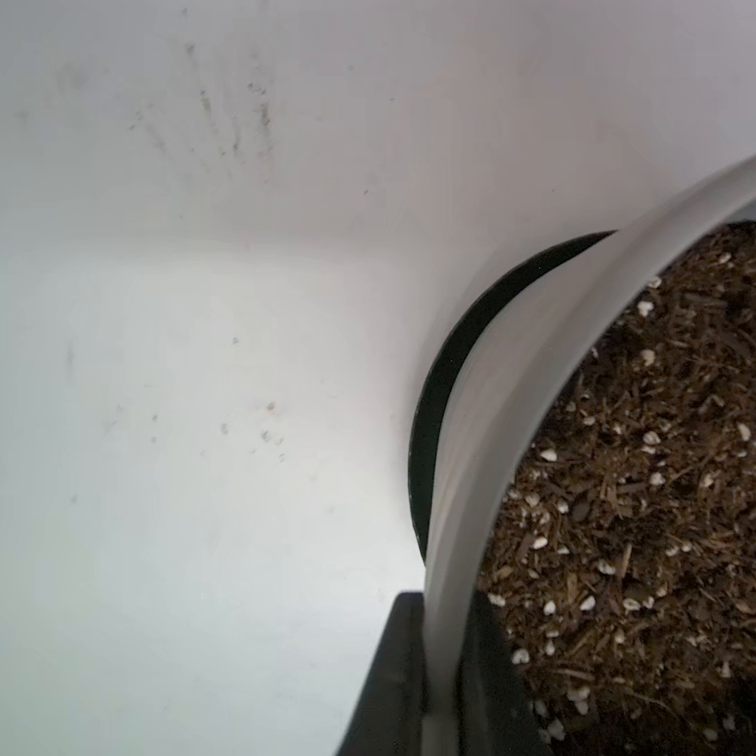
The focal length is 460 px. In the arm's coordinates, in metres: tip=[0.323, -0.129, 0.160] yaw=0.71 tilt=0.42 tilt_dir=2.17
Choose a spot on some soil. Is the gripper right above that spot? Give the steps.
Soil: pixel (744, 567)
Going straight down, the gripper lands at: (446, 613)
Gap right in the image: about 0.093 m
Gap up in the image: about -0.014 m (as if seen from straight overhead; perspective puts the point's pixel above the landing spot)
Image right, in the arm's axes = (cos(yaw), sin(yaw)) = (cos(0.71), sin(0.71)) = (0.758, 0.652)
Image up, in the arm's axes = (-sin(yaw), cos(yaw)) = (-0.652, 0.758)
Move = gap right * image right + gap up * image up = 0.093 * (0.758, 0.652) + (-0.014) * (-0.652, 0.758) = (0.080, 0.050) m
Target = tip + move = (0.323, -0.129) + (0.080, 0.050) = (0.403, -0.079) m
Distance to move = sqrt(0.080^2 + 0.050^2) = 0.094 m
Lined up (within 0.02 m)? 0.094 >= 0.02, so no
